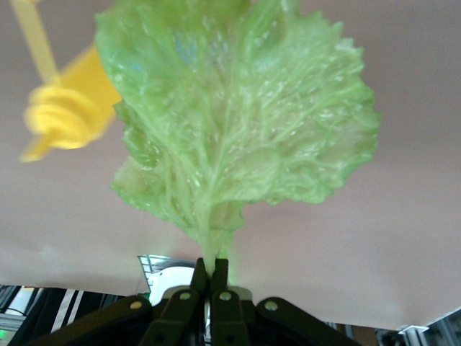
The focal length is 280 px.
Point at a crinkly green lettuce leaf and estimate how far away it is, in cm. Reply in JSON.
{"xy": [245, 108], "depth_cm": 11.3}
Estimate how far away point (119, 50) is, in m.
0.105
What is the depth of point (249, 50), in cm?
10.6
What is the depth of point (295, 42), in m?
0.105
